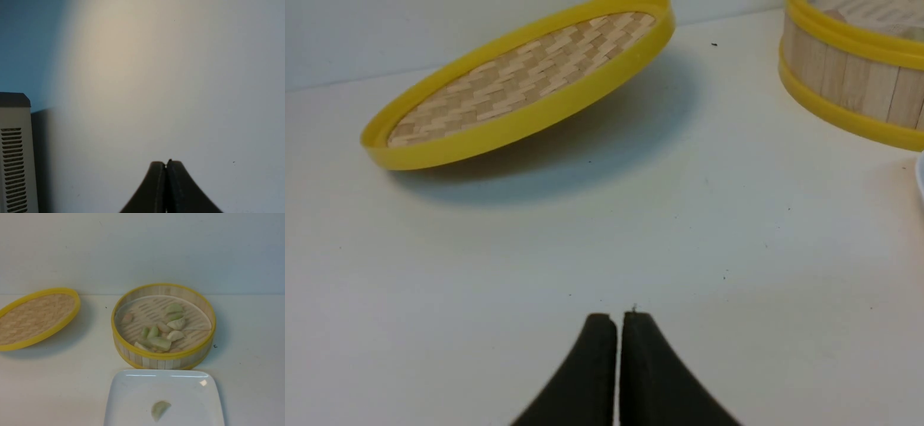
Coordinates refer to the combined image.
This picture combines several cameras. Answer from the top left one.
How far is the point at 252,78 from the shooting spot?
0.627m

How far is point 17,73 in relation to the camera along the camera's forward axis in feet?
4.358

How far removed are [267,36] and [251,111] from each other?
0.575 feet

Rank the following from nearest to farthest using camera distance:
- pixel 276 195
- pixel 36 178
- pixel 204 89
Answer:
pixel 276 195 → pixel 204 89 → pixel 36 178

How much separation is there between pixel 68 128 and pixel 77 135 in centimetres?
6.1

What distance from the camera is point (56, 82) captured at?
3.700ft

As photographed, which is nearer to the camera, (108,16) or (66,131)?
(108,16)

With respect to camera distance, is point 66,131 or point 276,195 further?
point 66,131

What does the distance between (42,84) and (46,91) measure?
0.039 m

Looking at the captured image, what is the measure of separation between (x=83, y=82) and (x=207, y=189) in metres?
0.590

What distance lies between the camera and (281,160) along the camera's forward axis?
1.948 ft

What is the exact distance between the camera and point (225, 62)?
2.189 feet

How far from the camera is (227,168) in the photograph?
67.4cm

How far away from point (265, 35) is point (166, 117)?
0.339 meters

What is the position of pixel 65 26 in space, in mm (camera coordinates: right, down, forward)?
(-299, -313, 1080)

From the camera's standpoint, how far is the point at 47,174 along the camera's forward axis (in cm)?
119.0

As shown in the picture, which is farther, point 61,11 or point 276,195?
point 61,11

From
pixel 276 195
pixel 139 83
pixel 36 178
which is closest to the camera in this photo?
pixel 276 195

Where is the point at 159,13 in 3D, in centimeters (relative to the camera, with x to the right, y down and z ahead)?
(5.1, -27.4, 79.1)

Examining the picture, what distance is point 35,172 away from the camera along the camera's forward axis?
1252mm

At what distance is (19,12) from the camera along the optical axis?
1.295 meters

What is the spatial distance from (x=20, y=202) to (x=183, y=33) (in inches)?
36.36

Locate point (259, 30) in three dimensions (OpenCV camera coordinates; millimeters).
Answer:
(272, -177, 614)
